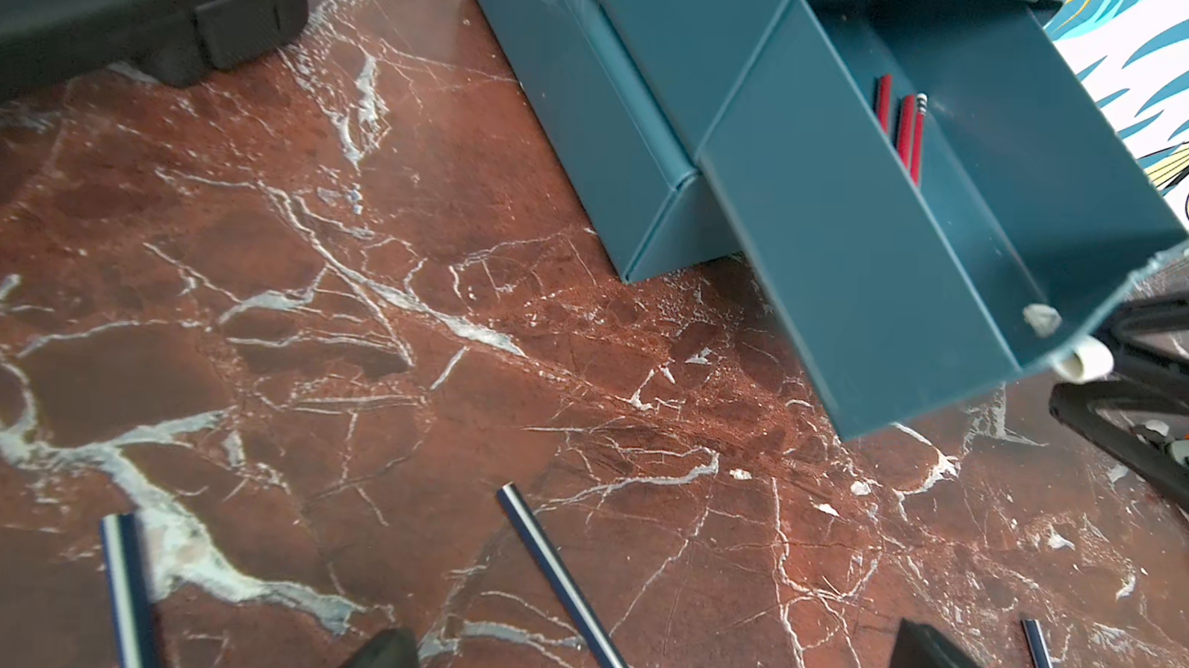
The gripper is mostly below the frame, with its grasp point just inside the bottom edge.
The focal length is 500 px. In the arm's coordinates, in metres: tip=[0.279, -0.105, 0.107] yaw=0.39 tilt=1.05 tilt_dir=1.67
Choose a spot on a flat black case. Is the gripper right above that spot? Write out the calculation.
Flat black case: at (93, 1)
Where the gripper would land: (528, 653)
Gap right in the image ≈ -0.167 m
Gap up in the image ≈ 0.166 m
Image right, in the arm's axes = (cos(yaw), sin(yaw)) = (cos(0.39), sin(0.39)) = (0.925, 0.380)
Image up, in the arm's axes = (-sin(yaw), cos(yaw)) = (-0.380, 0.925)
Move = gap right × image right + gap up × image up = -0.167 × (0.925, 0.380) + 0.166 × (-0.380, 0.925) = (-0.218, 0.090) m
Target = tip + move = (0.279, -0.105) + (-0.218, 0.090) = (0.061, -0.015) m
Distance to move = √((-0.218)² + 0.090²) = 0.236 m
Lined up (within 0.02 m)? 0.236 ≥ 0.02, so no
